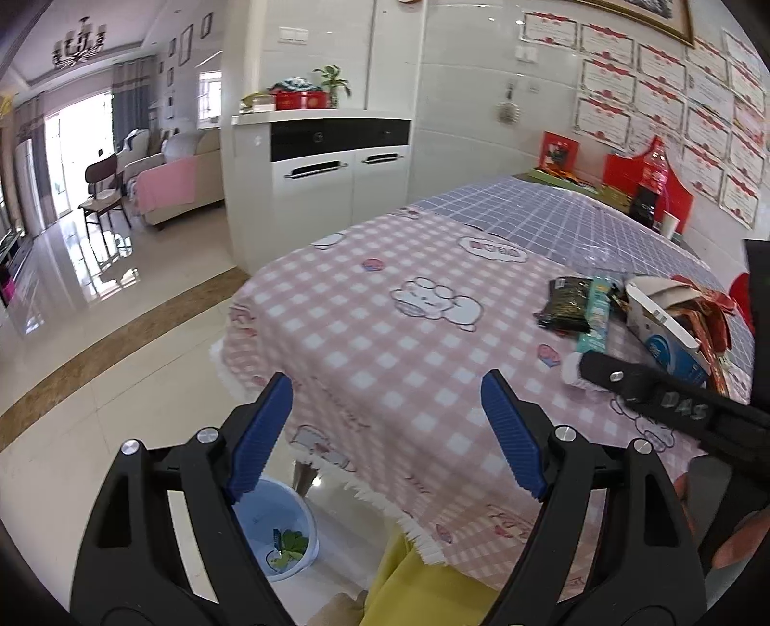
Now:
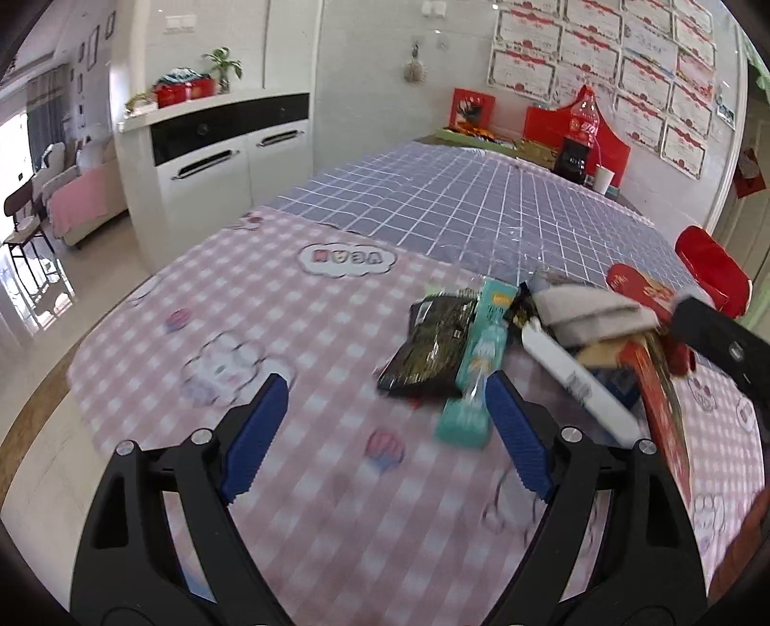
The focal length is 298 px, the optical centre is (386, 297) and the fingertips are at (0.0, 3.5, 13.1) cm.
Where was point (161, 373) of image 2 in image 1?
[369, 294]
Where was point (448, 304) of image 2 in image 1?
[575, 280]
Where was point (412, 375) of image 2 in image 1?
[564, 312]
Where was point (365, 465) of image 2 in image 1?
[539, 362]
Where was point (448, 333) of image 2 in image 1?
[579, 294]
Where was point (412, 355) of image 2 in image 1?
[559, 304]
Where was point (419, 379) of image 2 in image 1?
[569, 314]
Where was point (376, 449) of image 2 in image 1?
[543, 354]
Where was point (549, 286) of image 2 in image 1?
[636, 276]
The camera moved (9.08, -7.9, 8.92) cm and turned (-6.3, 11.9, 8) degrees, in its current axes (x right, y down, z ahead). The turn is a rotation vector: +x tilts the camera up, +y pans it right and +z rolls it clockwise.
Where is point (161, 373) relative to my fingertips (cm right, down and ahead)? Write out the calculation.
Match in image 1: (369, 294)
Lens distortion: too large to triangulate
Depth ~ 16.3 cm
Right of the camera ~ -16.2 cm
Down from the camera ~ 5.5 cm
From the fingertips = (right, down, depth) - fingertips = (-16.2, 5.5, 16.3) - (0.0, 3.5, 13.1) = (-16.2, 2.0, 3.2) cm
Would the fingertips close on that exact spot? no
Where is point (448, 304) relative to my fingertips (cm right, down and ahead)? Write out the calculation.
Match in image 1: (575, 280)
Lens distortion: too large to triangulate
Depth ~ 21.8 cm
Right of the camera = (x - centre x) * depth / focal length = (448 - 386) * 21.8 / 298 = 4.5 cm
Down from the camera = (y - centre y) * depth / focal length = (304 - 297) * 21.8 / 298 = 0.5 cm
From the fingertips = (right, down, depth) - fingertips = (4.5, 0.5, 21.8) - (0.0, 3.5, 13.1) = (4.5, -3.0, 8.7) cm
Would the fingertips close on that exact spot? no
